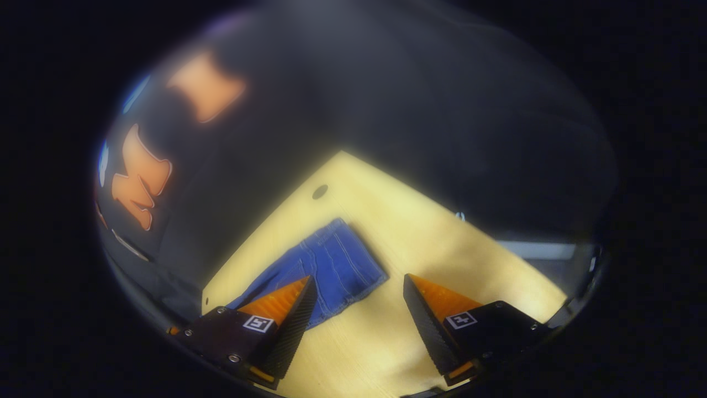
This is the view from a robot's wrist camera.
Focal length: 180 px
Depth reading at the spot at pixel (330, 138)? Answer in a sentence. In this image, the depth of the spot at pixel (330, 138) is roughly 49.0cm.
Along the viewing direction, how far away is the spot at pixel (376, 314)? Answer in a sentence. The camera sees the spot at pixel (376, 314) at a depth of 15.7cm.
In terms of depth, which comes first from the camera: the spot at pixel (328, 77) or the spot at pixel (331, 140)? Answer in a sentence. Depth-wise, of the spot at pixel (328, 77) and the spot at pixel (331, 140), the nearer is the spot at pixel (328, 77).
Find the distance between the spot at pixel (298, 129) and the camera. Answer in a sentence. The depth of the spot at pixel (298, 129) is 42.6cm.
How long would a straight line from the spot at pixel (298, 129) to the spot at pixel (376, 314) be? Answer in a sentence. The Euclidean distance from the spot at pixel (298, 129) to the spot at pixel (376, 314) measures 49.1cm.
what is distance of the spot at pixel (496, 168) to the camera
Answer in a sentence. The photo places the spot at pixel (496, 168) at a depth of 38.2cm.
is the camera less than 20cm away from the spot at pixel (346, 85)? Nope.
